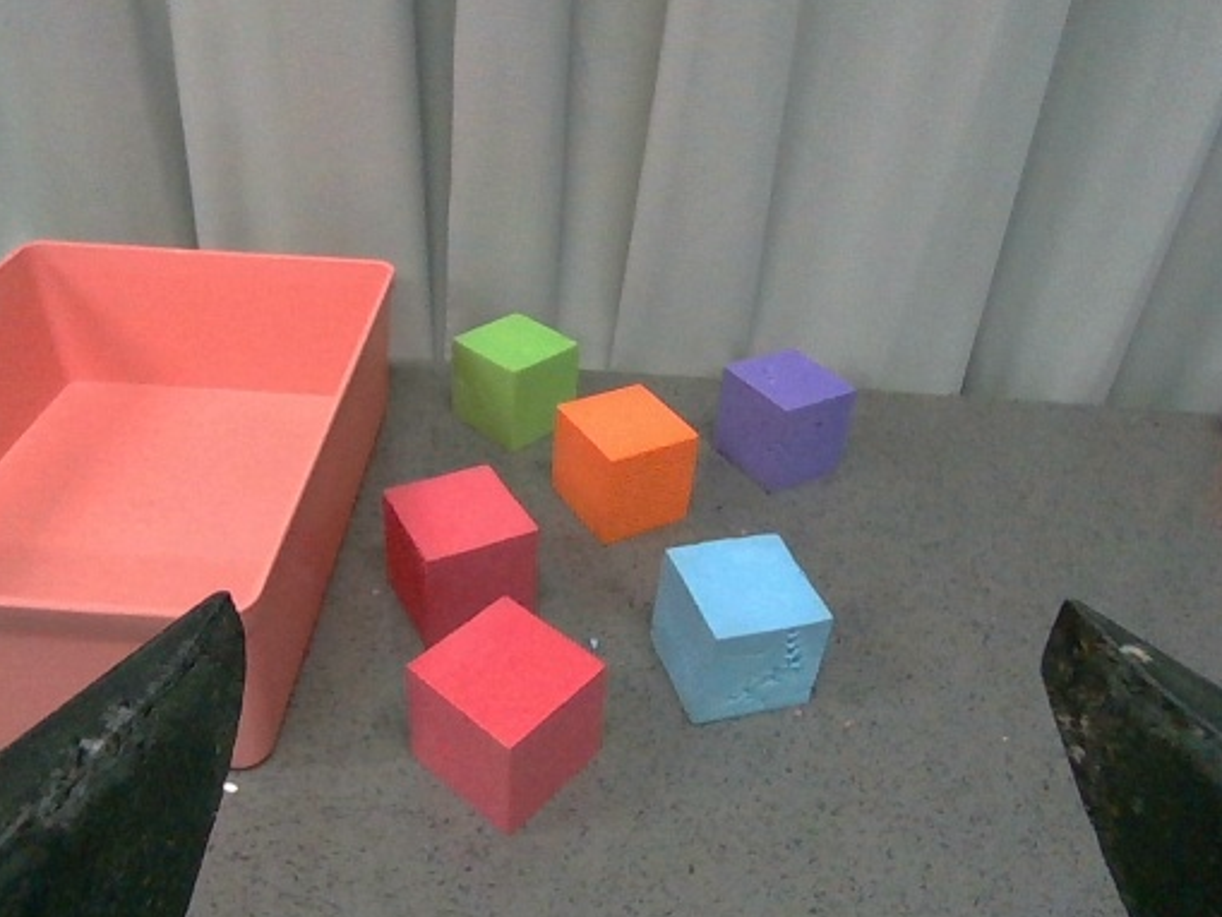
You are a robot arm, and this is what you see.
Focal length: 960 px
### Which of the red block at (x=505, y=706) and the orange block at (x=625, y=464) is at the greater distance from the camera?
orange block

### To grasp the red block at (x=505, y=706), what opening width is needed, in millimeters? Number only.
81

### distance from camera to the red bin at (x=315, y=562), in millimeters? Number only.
467

